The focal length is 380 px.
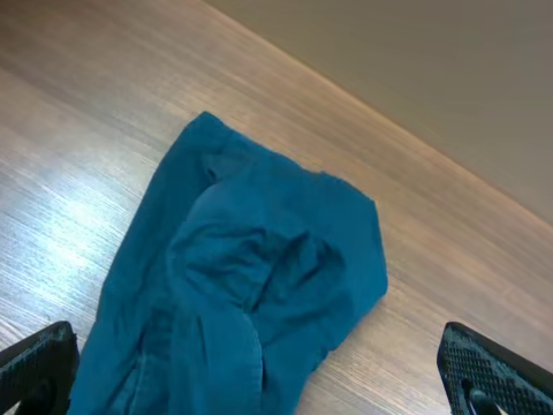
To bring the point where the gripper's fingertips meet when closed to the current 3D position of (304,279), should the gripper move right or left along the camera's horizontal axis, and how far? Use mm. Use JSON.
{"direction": "right", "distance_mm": 37}

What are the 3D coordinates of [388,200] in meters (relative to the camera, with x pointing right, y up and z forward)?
(0.158, 0.011, 0.537)

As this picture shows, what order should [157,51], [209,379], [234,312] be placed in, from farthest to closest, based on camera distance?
[157,51]
[234,312]
[209,379]

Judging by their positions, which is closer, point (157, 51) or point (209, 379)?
point (209, 379)

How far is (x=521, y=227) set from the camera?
58.9cm

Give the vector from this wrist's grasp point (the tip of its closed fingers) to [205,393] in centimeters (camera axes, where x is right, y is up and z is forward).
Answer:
(-6.3, -14.4, 25.7)

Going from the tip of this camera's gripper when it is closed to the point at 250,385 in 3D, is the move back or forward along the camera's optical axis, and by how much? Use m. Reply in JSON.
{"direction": "forward", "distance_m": 0.270}

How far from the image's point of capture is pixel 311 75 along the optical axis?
579 millimetres

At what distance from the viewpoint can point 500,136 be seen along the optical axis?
0.520 meters

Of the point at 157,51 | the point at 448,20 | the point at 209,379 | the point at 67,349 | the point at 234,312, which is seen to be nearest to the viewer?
the point at 67,349

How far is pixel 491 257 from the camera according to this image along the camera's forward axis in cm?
55.1

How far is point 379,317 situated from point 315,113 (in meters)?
0.297

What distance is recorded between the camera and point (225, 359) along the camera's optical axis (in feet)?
1.194

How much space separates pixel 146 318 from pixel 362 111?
425 mm

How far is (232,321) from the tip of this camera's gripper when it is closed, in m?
0.303

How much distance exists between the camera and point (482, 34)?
16.66 inches

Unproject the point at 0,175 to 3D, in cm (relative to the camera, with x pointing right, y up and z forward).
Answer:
(-30.7, 3.5, 39.9)

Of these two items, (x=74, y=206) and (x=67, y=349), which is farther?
(x=74, y=206)

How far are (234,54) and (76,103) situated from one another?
23.2 centimetres

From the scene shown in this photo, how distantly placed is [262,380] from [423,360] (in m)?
0.213

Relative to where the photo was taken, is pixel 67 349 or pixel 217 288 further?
pixel 217 288

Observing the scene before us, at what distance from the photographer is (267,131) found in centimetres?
52.0

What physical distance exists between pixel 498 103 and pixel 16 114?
0.593 meters

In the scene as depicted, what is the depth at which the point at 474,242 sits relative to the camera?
1.813 ft

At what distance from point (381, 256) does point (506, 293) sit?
210 mm

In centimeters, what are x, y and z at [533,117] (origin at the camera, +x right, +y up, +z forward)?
(31.9, 11.2, 47.3)

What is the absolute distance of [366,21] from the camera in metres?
0.476
